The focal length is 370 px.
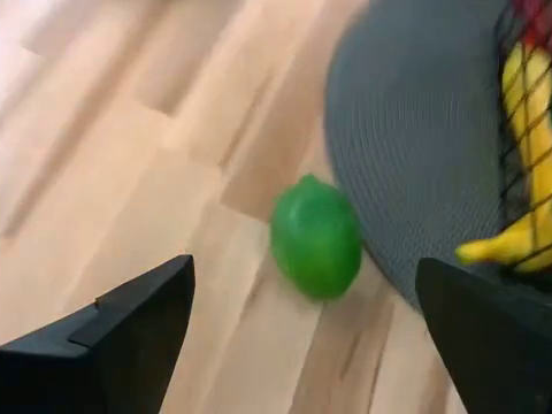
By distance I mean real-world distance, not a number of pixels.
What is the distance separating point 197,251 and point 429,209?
0.527ft

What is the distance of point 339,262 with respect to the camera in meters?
0.192

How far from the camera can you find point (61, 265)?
0.209 metres

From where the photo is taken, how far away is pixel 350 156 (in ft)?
0.867

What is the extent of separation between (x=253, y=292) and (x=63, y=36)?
224 mm

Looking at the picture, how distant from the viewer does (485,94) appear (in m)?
0.305

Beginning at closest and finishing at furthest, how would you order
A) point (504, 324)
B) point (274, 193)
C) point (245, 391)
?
point (504, 324) → point (245, 391) → point (274, 193)

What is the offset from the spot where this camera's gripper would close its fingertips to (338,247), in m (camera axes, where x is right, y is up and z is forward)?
(0.021, -0.001, 0.083)

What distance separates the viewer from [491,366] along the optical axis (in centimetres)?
7.5

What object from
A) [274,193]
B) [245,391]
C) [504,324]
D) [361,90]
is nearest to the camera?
[504,324]

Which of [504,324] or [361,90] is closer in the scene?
[504,324]

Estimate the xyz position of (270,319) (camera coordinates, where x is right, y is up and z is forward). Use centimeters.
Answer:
(-0.3, -6.6, 21.7)

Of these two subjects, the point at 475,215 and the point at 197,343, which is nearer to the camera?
the point at 197,343

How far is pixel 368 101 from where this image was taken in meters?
0.284

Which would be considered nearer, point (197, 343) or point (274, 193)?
point (197, 343)

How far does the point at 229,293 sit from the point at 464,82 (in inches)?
10.06

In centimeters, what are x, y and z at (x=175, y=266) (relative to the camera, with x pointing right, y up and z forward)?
(-2.6, -1.5, 9.6)

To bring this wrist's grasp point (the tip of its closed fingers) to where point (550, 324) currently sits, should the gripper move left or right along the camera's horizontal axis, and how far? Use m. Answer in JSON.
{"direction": "right", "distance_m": 0.038}

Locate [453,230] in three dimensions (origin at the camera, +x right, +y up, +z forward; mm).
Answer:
(122, -16, 254)

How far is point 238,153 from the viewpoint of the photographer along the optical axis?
0.830 ft

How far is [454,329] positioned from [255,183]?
6.88 inches

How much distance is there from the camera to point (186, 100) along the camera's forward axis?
10.30 inches

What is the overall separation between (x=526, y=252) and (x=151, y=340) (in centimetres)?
23.5

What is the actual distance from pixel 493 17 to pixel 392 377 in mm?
331

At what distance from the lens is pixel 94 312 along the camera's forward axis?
70mm

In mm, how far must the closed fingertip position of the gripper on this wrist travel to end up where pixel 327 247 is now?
83

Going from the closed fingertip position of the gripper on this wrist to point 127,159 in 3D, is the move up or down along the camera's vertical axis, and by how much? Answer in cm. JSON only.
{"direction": "up", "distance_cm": 5.0}
